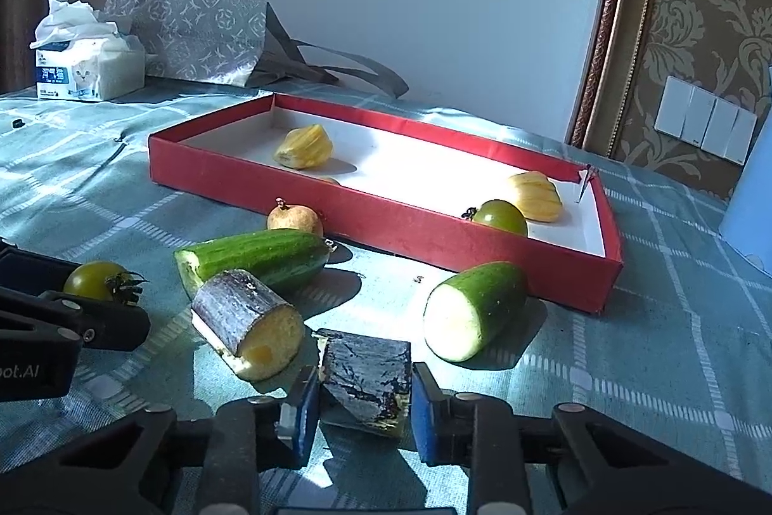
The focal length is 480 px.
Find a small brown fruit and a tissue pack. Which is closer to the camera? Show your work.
Small brown fruit: pixel (288, 216), depth ≈ 25.2 cm
Tissue pack: pixel (105, 67), depth ≈ 47.0 cm
Comparison: 25.2 < 47.0
Closer to the camera: small brown fruit
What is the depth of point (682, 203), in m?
0.464
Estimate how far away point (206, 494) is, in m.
0.060
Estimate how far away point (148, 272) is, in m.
0.227
